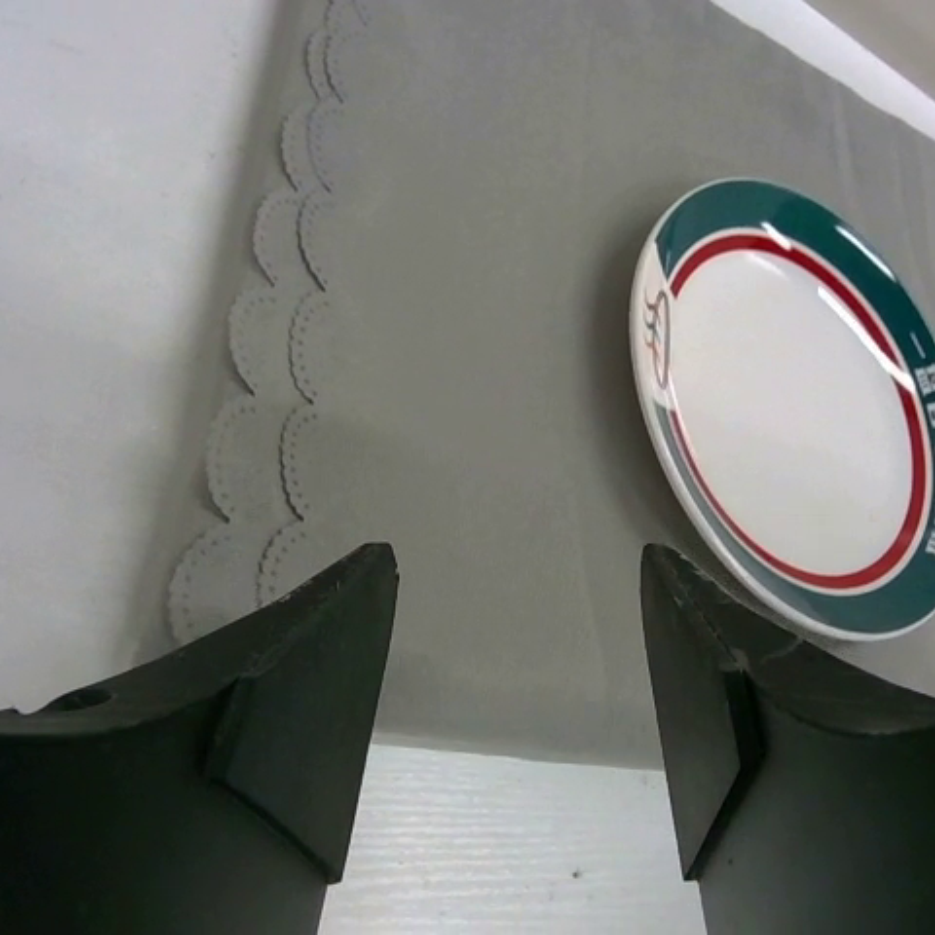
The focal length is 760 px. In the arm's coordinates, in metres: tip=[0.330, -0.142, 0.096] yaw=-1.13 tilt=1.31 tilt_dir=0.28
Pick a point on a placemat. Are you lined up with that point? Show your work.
Placemat: at (476, 293)
Where the gripper would land if it went straight down: (387, 630)
Gap right in the image ≈ 0.018 m
Gap up in the image ≈ 0.113 m
Image right, in the arm's axes = (cos(yaw), sin(yaw)) = (cos(-1.13), sin(-1.13)) = (0.427, -0.904)
Image up, in the arm's axes = (-sin(yaw), cos(yaw)) = (0.904, 0.427)
Move = gap right × image right + gap up × image up = 0.018 × (0.427, -0.904) + 0.113 × (0.904, 0.427) = (0.110, 0.032) m
New position = tip + move = (0.330, -0.142) + (0.110, 0.032) = (0.440, -0.110) m
Distance to move = √(0.110² + 0.032²) = 0.115 m
Lined up (within 0.02 m)? 0.115 ≥ 0.02, so no
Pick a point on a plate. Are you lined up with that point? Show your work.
Plate: at (797, 406)
Where the gripper would land if it went straight down: (387, 630)
Gap right in the image ≈ 0.170 m
Gap up in the image ≈ 0.109 m
Image right, in the arm's axes = (cos(yaw), sin(yaw)) = (cos(-1.13), sin(-1.13)) = (0.427, -0.904)
Image up, in the arm's axes = (-sin(yaw), cos(yaw)) = (0.904, 0.427)
Move = gap right × image right + gap up × image up = 0.170 × (0.427, -0.904) + 0.109 × (0.904, 0.427) = (0.171, -0.107) m
New position = tip + move = (0.330, -0.142) + (0.171, -0.107) = (0.501, -0.249) m
Distance to move = √(0.171² + (-0.107)²) = 0.202 m
Lined up (within 0.02 m)? 0.202 ≥ 0.02, so no
